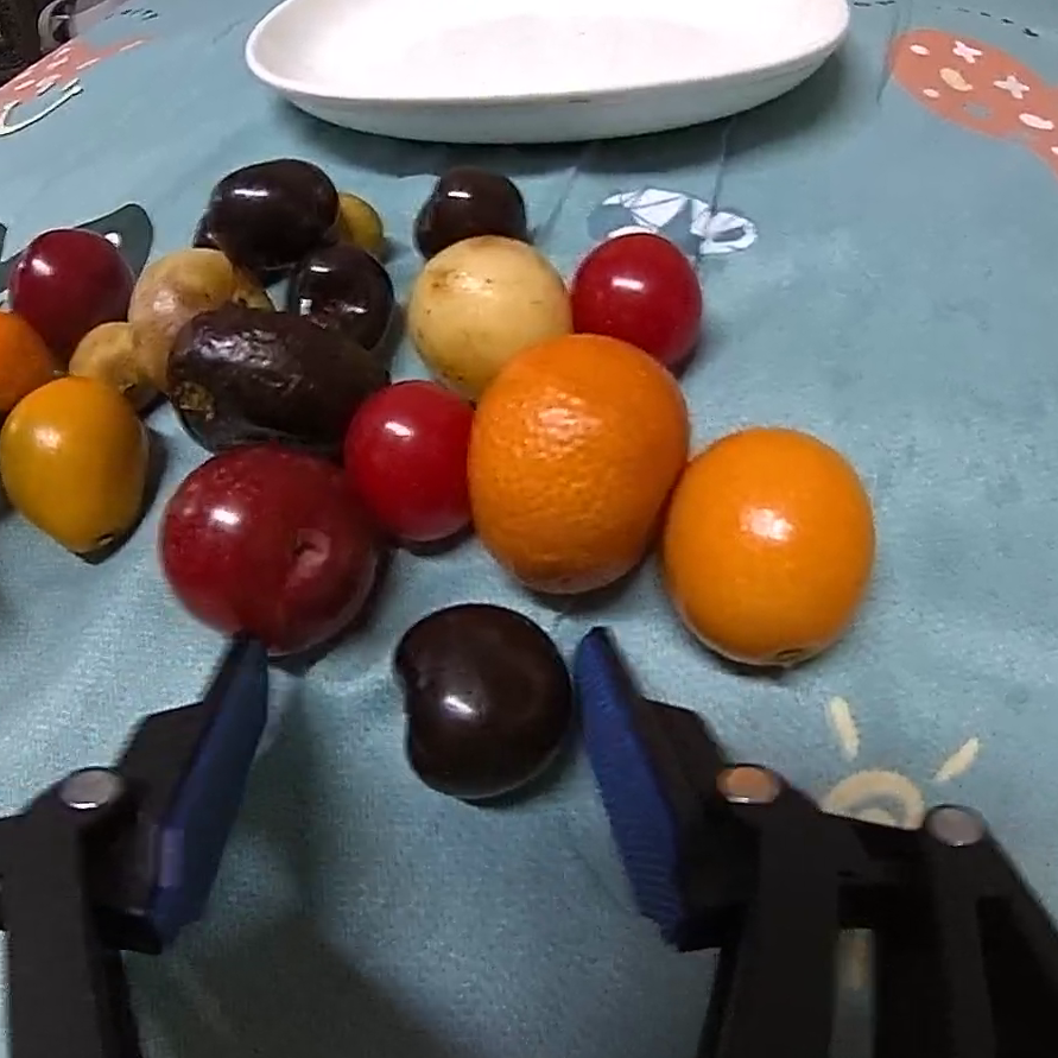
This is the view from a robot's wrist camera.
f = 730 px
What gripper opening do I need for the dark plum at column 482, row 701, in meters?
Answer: 0.026 m.
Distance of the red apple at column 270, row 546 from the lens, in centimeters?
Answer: 11.9 cm.
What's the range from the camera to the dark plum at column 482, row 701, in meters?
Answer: 0.103 m.
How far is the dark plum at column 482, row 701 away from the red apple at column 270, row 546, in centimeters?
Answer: 4.3 cm.
